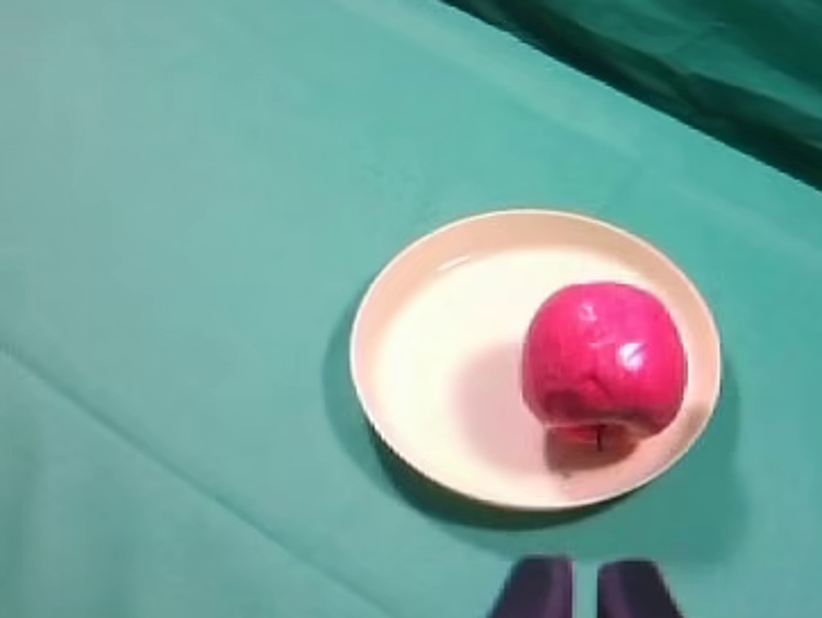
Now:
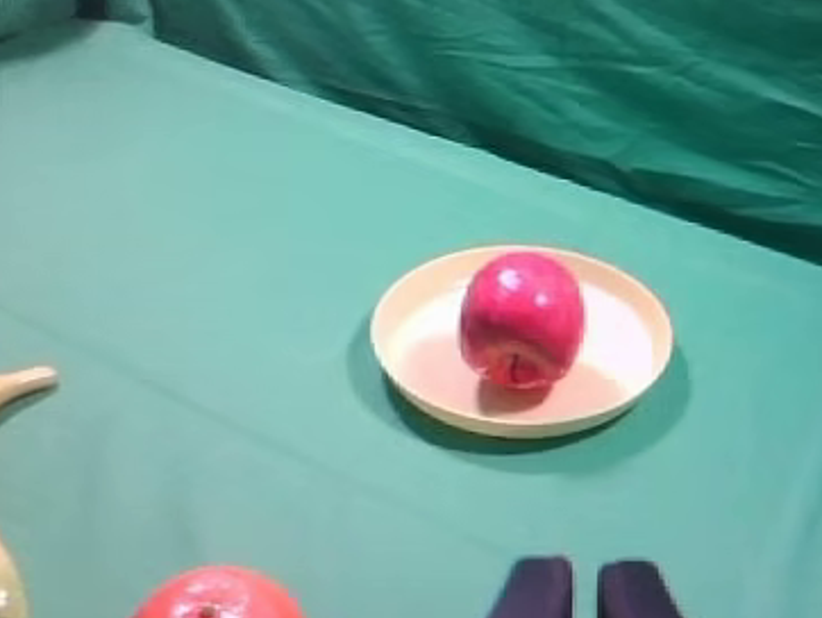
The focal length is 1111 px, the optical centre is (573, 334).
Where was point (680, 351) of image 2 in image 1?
[729, 371]
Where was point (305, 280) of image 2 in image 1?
[275, 242]
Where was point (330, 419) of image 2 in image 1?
[296, 468]
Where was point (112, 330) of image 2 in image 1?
[37, 319]
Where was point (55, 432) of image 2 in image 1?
out of view
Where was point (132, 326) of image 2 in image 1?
[62, 312]
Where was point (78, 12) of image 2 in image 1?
out of view
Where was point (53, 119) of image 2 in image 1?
out of view
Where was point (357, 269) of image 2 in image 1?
[340, 224]
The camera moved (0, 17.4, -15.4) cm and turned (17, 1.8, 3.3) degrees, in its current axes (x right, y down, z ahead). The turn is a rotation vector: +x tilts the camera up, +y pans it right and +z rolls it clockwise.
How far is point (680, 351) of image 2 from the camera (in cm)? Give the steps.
In image 1: (729, 371)
Lens distortion: small
Without the rotation = (729, 371) rotated by (-17, -1.8, -3.3) degrees = (713, 705)
Shift in y = 705 - 351 = 354 px
Pixels from centre = 705 - 334 = 371 px
Depth = (focal length · move down - pixels from centre · move ahead) / shift = (1111 · 17.4 - 371 · (-15.4)) / 354 = (19331.4 - (-5713.4)) / 354 = 25044.8 / 354 = 70.7 cm
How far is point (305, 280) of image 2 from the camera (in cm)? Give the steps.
In image 1: (275, 242)
Lens distortion: small
Without the rotation = (275, 242) rotated by (-17, -1.8, -3.3) degrees = (235, 595)
Shift in y = 595 - 280 = 315 px
Pixels from centre = 595 - 334 = 261 px
Depth = (focal length · move down - pixels from centre · move ahead) / shift = (1111 · 17.4 - 261 · (-15.4)) / 315 = (19331.4 - (-4019.4)) / 315 = 23350.8 / 315 = 74.1 cm
